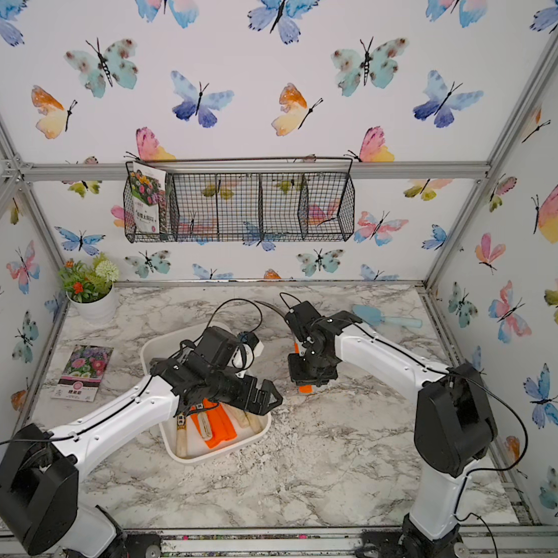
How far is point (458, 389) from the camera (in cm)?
53.9
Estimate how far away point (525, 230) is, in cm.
84.3
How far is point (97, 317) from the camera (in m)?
1.107
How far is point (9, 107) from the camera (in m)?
0.859
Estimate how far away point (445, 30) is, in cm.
74.4
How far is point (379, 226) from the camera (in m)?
1.126
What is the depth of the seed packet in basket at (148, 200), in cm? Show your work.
Real size ≈ 15.9 cm
Opposite edges: (148, 166), (148, 233)
Apparent size = 233 - 166 = 67 px
Focal length ≈ 380 px
Depth = focal length · real size / apparent size = 380 · 15.9 / 67 = 90.2 cm
